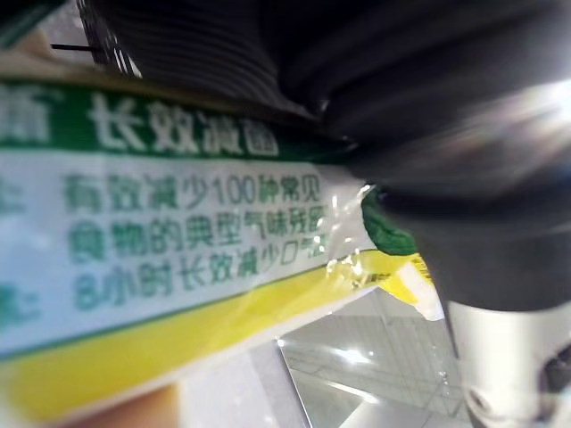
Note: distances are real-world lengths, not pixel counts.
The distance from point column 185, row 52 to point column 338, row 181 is 49 millimeters.
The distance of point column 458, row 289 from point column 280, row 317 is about 50 millimeters.
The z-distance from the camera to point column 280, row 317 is 68 millimeters.
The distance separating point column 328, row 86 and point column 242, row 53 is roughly 22 millimeters.
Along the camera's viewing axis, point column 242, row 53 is 63 millimeters out.
